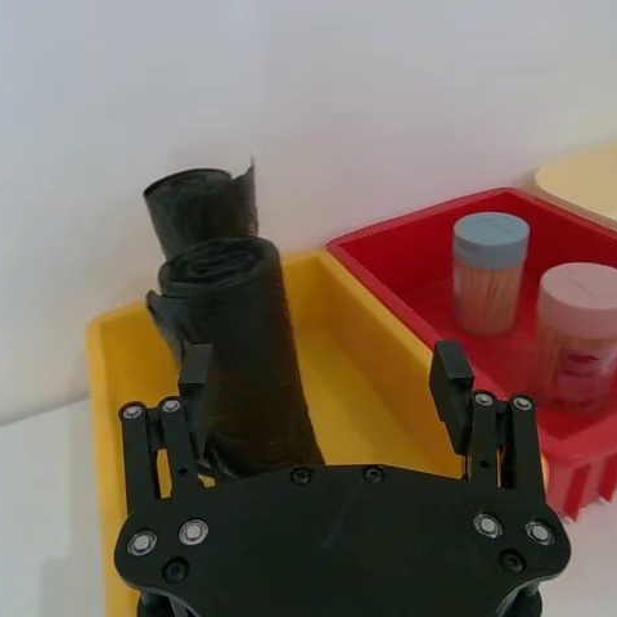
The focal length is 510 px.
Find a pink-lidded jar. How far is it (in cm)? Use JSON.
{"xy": [586, 302], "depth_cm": 27.3}
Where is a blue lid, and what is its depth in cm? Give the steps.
Pixel: (489, 238)
Endpoints: (454, 240), (527, 240)
Size in the image = 527 - 454 = 73 px
True size ~ 4.8 cm
Depth = focal length * true size / size in the image = 510 * 4.8 / 73 = 33.5 cm
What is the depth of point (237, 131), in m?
0.350
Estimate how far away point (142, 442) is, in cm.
13.9
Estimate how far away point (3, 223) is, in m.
0.323
